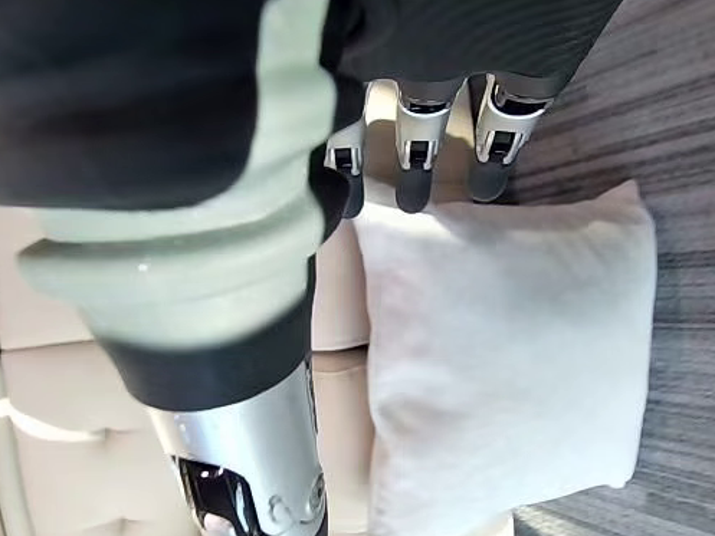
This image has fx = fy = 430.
Give me the range from the camera to the white cushion seen at (x=502, y=349). Measure in millimetres. No need to be exact. -> Approx. 442 millimetres
For this image, determine the depth of point (x=527, y=472). Measure in millimetres. No need to be exact. -> Approx. 462 millimetres
Is point (x=169, y=51) further back in the scene than point (x=597, y=46)? -> No
Quick one: point (x=548, y=413) nearer the lens than point (x=655, y=177)? -> Yes
